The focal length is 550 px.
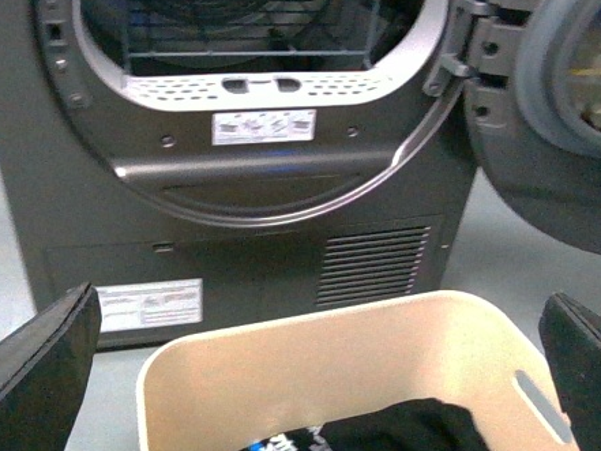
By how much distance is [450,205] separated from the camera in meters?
0.738

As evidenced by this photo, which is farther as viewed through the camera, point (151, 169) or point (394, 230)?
point (394, 230)

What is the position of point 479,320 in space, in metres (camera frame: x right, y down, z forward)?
(0.168, 0.090, 0.529)

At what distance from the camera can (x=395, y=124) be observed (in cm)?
66.1

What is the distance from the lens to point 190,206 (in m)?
0.633

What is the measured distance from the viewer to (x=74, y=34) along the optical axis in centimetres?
49.8

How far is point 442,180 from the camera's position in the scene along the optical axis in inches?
28.02

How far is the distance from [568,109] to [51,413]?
602 millimetres

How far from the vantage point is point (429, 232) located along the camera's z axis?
75.5 centimetres

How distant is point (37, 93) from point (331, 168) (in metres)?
0.337

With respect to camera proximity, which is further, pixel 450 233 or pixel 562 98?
pixel 450 233

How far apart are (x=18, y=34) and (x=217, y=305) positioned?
16.20 inches

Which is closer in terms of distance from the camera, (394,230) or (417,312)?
(417,312)

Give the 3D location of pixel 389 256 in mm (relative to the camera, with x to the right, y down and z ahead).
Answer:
(121, 43, 762)

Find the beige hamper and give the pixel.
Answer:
(295, 352)

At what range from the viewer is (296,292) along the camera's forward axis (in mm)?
758

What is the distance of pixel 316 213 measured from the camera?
687mm

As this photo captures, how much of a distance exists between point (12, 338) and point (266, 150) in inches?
22.26
